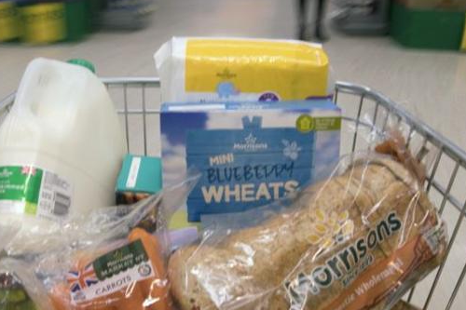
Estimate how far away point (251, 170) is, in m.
0.768
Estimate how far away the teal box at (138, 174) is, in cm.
86.6
